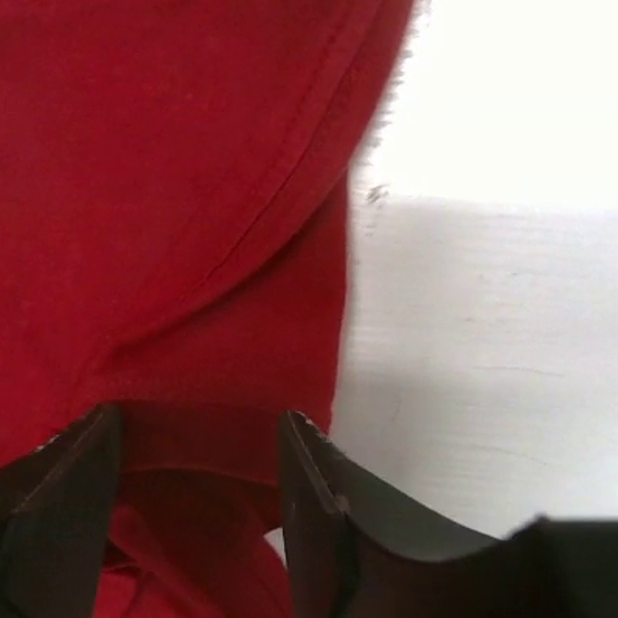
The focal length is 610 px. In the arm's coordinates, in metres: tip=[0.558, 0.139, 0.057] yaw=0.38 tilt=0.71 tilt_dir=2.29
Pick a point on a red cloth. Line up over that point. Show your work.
Red cloth: at (25, 199)
Going straight down, the gripper lands at: (218, 400)
Error right in the picture ≈ -0.063 m
Error up in the picture ≈ 0.054 m
Picture right, in the arm's axes = (cos(yaw), sin(yaw)) = (cos(0.38), sin(0.38)) = (0.929, 0.371)
Picture up, in the arm's axes = (-sin(yaw), cos(yaw)) = (-0.371, 0.929)
Move = error right * picture right + error up * picture up = -0.063 * (0.929, 0.371) + 0.054 * (-0.371, 0.929) = (-0.079, 0.027) m
Goal = tip + move = (0.558, 0.139) + (-0.079, 0.027) = (0.479, 0.166) m
Distance to move = sqrt((-0.079)^2 + 0.027^2) = 0.083 m
Lined up before the move (within 0.02 m)? 0.083 >= 0.02, so no
